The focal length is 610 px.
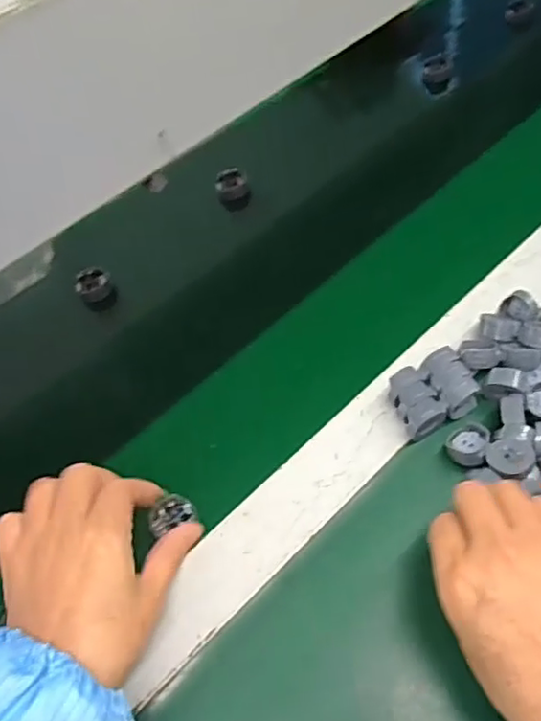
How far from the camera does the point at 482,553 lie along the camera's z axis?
0.924 feet

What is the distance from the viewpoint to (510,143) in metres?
0.551

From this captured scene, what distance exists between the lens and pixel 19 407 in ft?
2.758

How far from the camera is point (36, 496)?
0.359 m

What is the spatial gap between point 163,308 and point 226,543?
0.609 m

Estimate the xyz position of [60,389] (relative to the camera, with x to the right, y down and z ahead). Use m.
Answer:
(-0.294, 0.042, 0.876)

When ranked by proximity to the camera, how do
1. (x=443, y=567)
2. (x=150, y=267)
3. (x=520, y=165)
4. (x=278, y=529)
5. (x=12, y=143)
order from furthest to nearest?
(x=150, y=267) > (x=520, y=165) > (x=278, y=529) > (x=443, y=567) > (x=12, y=143)

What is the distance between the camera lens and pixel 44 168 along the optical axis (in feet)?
0.595

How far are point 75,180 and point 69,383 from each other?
0.736 meters

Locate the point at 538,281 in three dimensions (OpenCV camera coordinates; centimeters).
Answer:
(20.8, -6.1, 46.7)

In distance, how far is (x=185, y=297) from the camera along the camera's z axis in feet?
3.173

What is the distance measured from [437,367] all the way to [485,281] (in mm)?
109

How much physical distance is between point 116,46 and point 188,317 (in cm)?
80.0

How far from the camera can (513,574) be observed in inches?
10.64

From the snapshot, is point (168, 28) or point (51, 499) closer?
point (168, 28)

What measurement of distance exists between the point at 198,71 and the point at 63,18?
2.09 inches

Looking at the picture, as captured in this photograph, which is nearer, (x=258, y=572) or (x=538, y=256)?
(x=258, y=572)

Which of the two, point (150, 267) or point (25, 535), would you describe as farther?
point (150, 267)

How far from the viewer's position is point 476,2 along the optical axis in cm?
106.4

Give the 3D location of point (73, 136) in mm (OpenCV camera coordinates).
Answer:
(-56, -64, 182)

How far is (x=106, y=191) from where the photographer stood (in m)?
0.196

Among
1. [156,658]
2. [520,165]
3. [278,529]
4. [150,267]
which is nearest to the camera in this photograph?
[156,658]

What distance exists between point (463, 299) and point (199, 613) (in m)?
0.299
